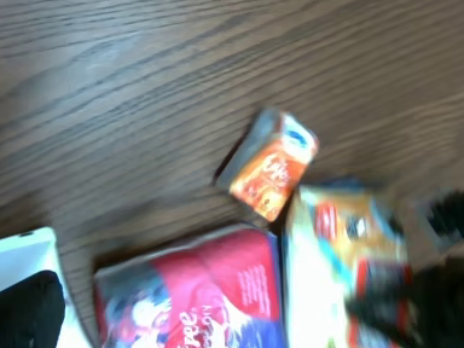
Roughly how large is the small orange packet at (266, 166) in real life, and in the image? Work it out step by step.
Actual size ≈ 7.6 cm
Edges: (244, 202), (296, 121)
Size in pixels = √((296 − 244)² + (202 − 121)²) = 96 px
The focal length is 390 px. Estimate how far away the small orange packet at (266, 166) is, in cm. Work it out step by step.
Depth = focal length × actual size / size in pixels = 390 × 7.6 / 96 = 30.9 cm
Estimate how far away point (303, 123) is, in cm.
33.5
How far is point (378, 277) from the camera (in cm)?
33.2
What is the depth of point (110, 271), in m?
0.257
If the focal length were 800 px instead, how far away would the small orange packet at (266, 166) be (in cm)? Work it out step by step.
Depth = focal length × actual size / size in pixels = 800 × 7.6 / 96 = 63.3 cm
